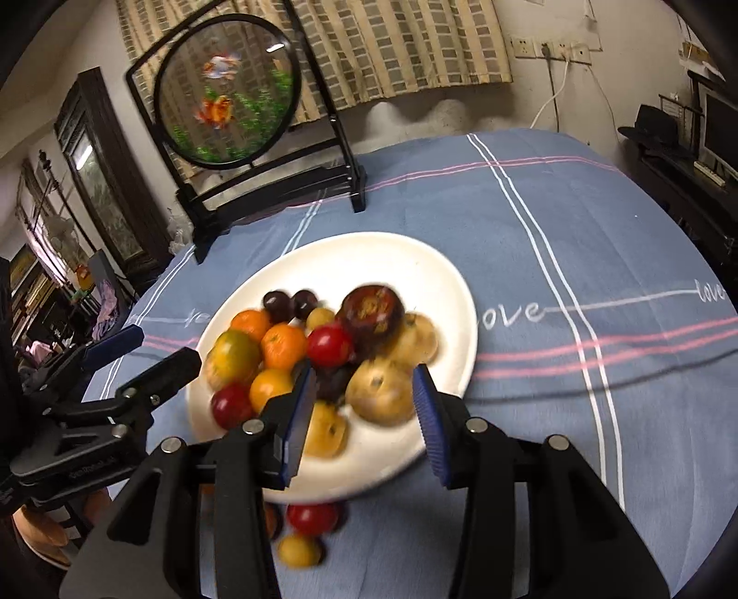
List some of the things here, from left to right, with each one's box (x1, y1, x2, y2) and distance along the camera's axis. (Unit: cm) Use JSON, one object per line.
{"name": "white plate", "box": [187, 232, 477, 503], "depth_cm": 23.4}
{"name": "red tomato", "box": [210, 383, 255, 430], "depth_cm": 17.6}
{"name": "orange fruit", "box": [230, 309, 272, 343], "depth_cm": 23.2}
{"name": "orange fruit", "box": [249, 369, 293, 413], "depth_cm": 18.2}
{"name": "orange fruit", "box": [261, 323, 307, 372], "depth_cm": 20.7}
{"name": "dark purple grape", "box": [262, 291, 294, 324], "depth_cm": 22.7}
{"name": "red tomato", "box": [286, 504, 340, 537], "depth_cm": 12.3}
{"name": "dark purple grape", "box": [292, 289, 318, 322], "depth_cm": 24.9}
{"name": "small yellow fruit", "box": [304, 400, 348, 459], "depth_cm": 15.3}
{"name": "small yellow fruit", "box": [306, 307, 335, 331], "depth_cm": 23.2}
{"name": "red tomato", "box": [307, 323, 353, 368], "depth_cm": 17.5}
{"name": "dark purple grape", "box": [316, 364, 358, 405], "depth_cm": 17.8}
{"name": "yellow potato", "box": [345, 357, 415, 426], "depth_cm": 15.8}

